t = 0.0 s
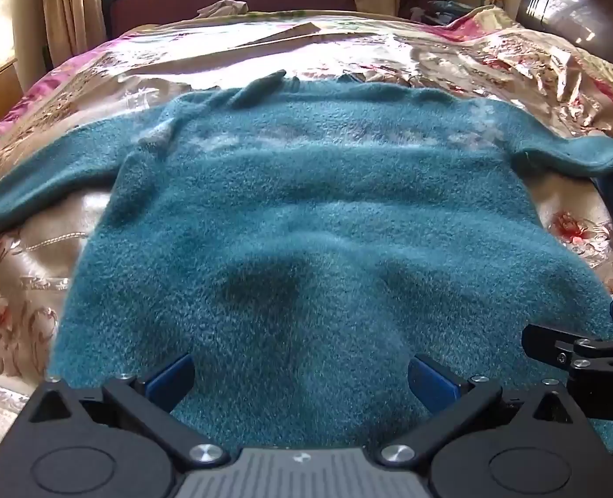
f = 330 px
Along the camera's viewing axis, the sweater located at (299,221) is twenty-one centimetres out.
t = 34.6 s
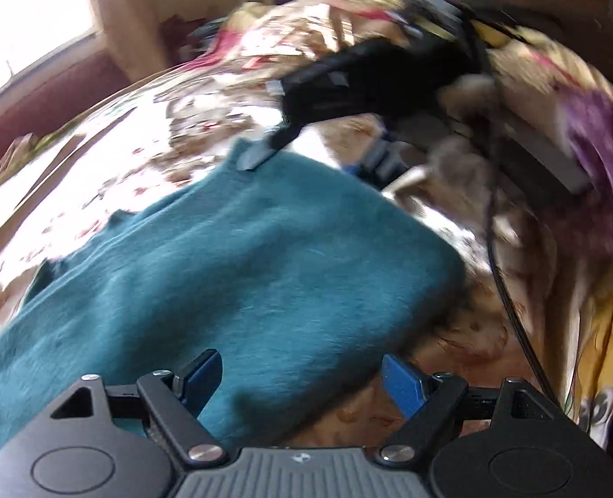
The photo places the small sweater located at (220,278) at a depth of twenty-one centimetres.
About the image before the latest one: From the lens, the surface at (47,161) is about thirty centimetres away.
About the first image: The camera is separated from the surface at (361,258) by nineteen centimetres.
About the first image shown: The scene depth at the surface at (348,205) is twenty-three centimetres.
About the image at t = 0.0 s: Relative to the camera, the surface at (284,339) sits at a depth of sixteen centimetres.
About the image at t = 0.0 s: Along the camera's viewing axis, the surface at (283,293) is seventeen centimetres out.
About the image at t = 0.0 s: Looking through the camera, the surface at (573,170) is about thirty centimetres away.
